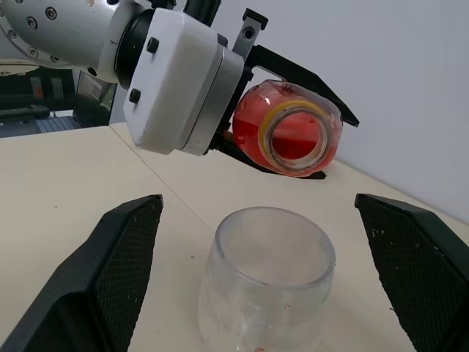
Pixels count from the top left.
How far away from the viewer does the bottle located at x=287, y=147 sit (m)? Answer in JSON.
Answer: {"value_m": 0.143}
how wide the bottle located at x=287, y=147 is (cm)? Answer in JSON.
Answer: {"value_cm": 5.5}
